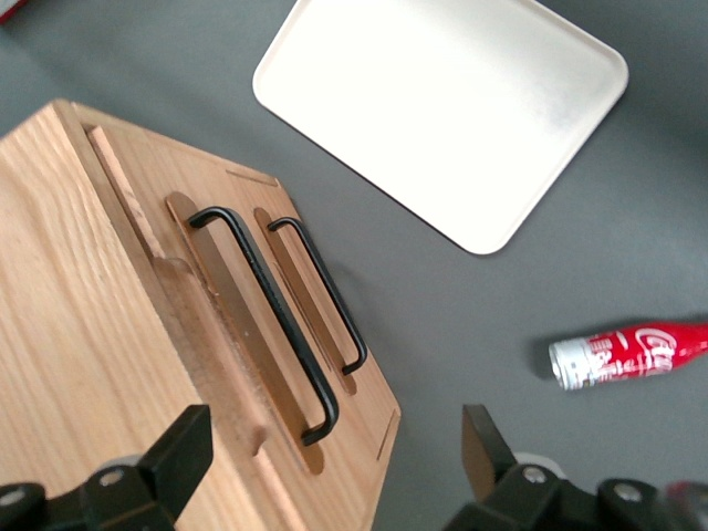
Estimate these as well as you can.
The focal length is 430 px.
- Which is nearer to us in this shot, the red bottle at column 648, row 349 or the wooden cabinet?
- the wooden cabinet
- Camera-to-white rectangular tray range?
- 0.501 m
